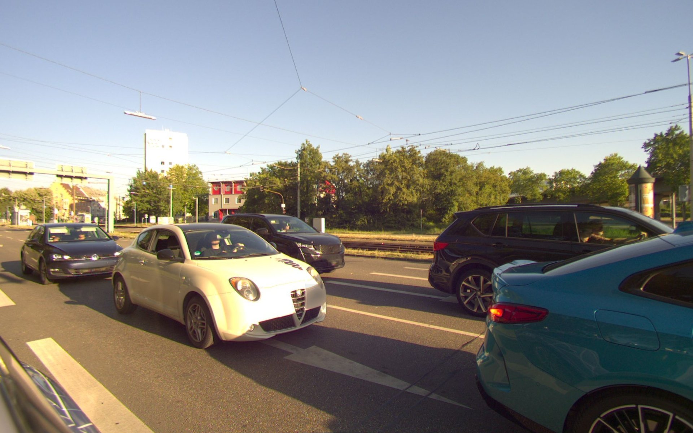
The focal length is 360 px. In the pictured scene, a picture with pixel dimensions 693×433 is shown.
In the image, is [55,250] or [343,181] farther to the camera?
[343,181]

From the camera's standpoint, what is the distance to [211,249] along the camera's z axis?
5.93m

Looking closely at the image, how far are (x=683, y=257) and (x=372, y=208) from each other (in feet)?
169

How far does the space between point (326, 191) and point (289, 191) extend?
1021cm

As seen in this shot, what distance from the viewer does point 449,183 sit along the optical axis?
48710 mm

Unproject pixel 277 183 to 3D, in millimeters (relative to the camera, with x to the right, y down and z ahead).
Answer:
(-11073, -5315, 62589)

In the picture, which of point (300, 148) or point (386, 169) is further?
point (300, 148)

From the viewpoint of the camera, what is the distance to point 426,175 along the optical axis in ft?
158

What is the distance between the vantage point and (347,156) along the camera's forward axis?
5676 cm

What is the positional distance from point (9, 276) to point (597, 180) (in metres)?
88.3

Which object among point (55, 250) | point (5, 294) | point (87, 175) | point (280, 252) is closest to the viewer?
point (280, 252)

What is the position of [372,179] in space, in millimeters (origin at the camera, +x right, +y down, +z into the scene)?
(4919, -5554, 57023)

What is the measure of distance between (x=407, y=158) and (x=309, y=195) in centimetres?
2109

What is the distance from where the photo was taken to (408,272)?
10.2 m

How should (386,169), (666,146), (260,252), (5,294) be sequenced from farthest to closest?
(666,146), (386,169), (5,294), (260,252)

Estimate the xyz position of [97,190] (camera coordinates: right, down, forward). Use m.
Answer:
(-33.50, -3.34, 49.54)

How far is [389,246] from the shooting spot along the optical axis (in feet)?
69.3

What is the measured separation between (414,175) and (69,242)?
41163mm

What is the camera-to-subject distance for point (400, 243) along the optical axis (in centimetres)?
2463

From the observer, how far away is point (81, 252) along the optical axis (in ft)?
27.9

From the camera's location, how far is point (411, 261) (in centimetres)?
1297

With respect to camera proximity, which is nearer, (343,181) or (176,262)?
(176,262)

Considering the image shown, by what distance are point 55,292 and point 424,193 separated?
50257 mm
